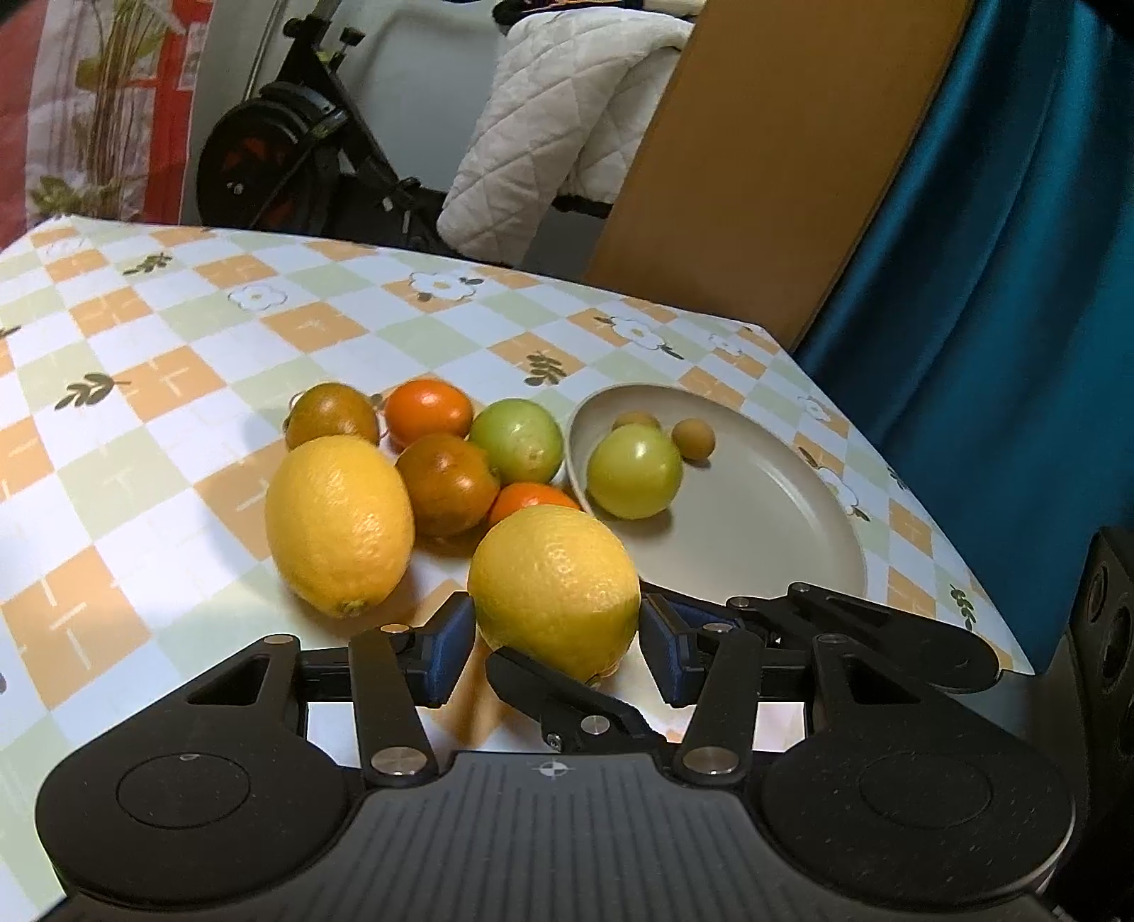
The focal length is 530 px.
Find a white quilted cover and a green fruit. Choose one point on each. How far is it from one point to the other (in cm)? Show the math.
White quilted cover: pixel (580, 81), depth ≈ 61.9 cm
Green fruit: pixel (521, 437), depth ≈ 23.4 cm
Offset across the image ≈ 56.8 cm
Depth offset = 61.9 − 23.4 = 38.5 cm
Total distance = √(offset across the image² + depth offset²) = √(56.8² + 38.5²) = 68.6 cm
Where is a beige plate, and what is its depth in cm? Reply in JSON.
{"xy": [753, 523], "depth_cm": 30.4}
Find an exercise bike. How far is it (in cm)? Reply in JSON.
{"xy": [269, 171], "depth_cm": 93.5}
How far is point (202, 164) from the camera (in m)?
0.951
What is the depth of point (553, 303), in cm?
46.0
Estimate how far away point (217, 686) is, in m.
0.074
